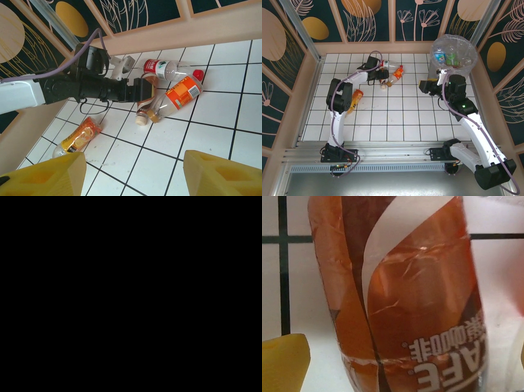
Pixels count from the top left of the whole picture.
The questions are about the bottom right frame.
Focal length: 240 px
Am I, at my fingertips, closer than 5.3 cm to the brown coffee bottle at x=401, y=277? Yes
